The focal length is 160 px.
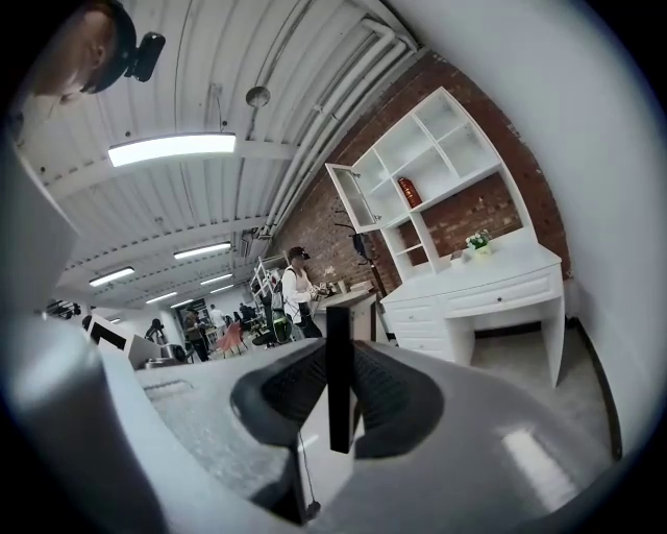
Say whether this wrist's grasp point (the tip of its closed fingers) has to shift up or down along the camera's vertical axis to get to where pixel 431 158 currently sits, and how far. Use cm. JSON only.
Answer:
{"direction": "up", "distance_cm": 88.3}

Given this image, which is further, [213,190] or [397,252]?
[213,190]

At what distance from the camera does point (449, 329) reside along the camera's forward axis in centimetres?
76.0

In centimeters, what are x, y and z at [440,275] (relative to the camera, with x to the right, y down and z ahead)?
(73.7, 8.2, 100.9)

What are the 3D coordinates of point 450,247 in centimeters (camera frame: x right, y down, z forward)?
(98.9, -14.5, 119.8)

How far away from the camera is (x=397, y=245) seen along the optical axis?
138.7cm

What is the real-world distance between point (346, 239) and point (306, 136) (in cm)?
137.2

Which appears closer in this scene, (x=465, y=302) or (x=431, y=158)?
(x=465, y=302)

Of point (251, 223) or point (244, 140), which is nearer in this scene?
point (244, 140)

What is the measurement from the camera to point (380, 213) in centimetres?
139.1

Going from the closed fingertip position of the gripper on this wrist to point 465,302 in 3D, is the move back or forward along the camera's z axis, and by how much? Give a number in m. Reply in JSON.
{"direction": "forward", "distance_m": 0.555}

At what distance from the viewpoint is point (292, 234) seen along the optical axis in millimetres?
3269

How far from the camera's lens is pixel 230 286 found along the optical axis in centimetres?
453.7

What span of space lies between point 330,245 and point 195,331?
14.142ft

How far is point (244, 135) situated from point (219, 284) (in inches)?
176.72

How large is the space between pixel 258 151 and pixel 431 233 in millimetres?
2199

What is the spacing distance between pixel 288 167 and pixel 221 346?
14.094 feet

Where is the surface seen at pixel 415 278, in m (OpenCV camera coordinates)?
(0.656, 0.123, 1.240)

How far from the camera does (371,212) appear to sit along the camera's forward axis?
131.4 centimetres

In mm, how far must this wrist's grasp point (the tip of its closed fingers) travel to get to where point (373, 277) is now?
1925

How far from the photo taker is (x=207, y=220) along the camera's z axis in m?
2.602

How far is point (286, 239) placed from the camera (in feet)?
11.682

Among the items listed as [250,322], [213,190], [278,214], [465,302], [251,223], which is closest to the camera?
[465,302]

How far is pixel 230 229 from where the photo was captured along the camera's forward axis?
3.072 meters

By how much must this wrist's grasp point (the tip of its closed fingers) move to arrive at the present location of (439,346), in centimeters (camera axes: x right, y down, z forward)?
(64.0, 45.7, 70.6)

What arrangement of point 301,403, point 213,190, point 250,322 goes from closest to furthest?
1. point 301,403
2. point 213,190
3. point 250,322

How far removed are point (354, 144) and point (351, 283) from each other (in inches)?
72.28
